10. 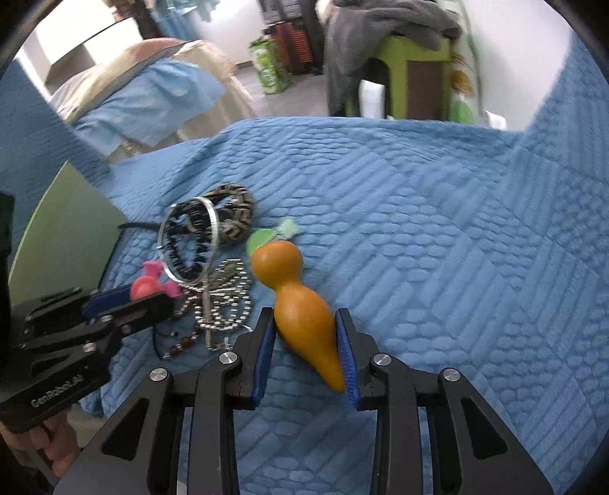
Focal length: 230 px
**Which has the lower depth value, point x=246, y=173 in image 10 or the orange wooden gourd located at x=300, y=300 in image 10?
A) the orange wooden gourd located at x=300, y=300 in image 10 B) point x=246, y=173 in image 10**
A

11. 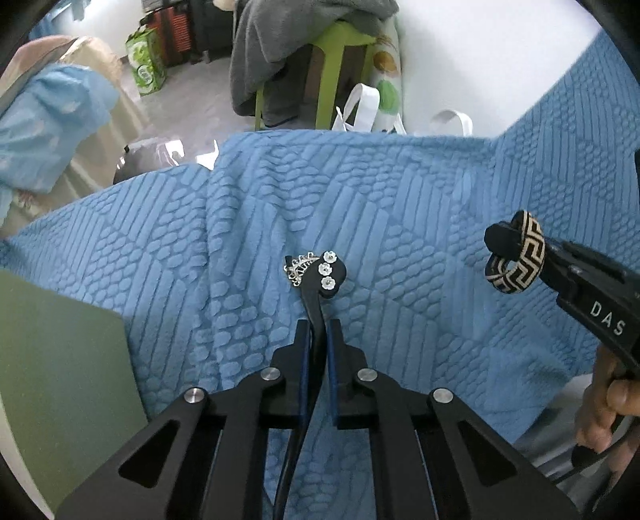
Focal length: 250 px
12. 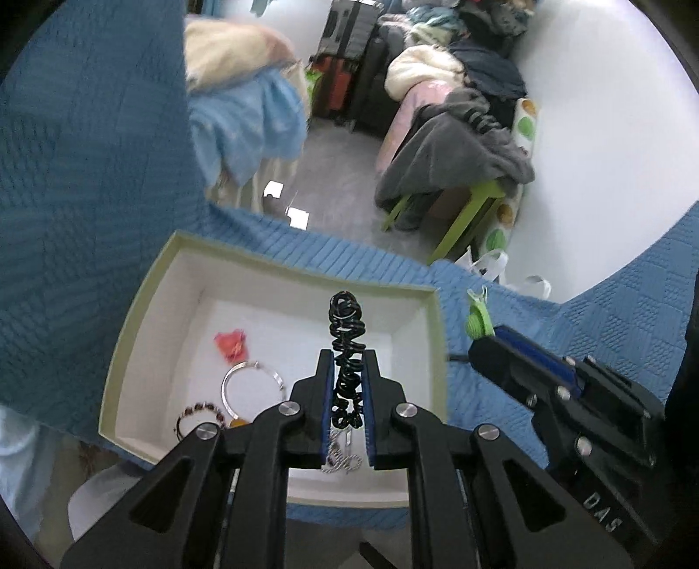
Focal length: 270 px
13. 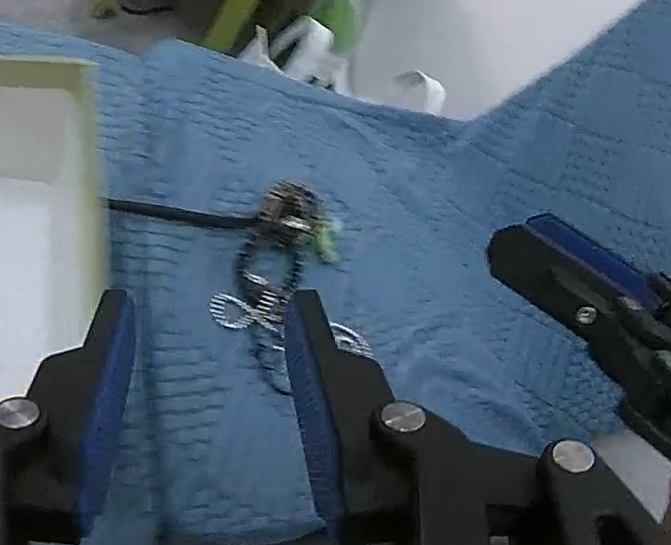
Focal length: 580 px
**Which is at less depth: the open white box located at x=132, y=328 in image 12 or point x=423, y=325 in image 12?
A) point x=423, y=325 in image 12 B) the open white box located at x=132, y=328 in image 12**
B

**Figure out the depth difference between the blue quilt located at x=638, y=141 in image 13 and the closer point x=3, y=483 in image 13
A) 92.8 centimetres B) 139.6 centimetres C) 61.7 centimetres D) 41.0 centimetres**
D

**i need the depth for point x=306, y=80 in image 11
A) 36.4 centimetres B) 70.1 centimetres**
B

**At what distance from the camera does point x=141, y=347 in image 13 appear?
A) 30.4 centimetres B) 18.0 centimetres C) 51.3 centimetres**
A

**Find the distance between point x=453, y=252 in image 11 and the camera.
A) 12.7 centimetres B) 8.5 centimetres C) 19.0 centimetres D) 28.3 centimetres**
C

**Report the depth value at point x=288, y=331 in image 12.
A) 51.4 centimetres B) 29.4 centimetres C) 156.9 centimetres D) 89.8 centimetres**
B

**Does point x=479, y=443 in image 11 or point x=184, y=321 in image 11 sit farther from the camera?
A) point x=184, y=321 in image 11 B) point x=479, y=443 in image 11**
A

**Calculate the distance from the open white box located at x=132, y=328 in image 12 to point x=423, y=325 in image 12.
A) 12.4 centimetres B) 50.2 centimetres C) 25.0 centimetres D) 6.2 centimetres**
C

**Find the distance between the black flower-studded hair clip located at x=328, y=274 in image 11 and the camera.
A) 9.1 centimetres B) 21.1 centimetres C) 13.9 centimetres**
C

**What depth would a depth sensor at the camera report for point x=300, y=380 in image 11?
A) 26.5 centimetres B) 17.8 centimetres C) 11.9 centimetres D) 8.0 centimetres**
D

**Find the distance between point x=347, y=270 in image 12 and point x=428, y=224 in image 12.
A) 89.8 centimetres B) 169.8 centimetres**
A

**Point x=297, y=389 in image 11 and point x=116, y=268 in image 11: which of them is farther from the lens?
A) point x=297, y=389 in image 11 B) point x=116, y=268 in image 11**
B

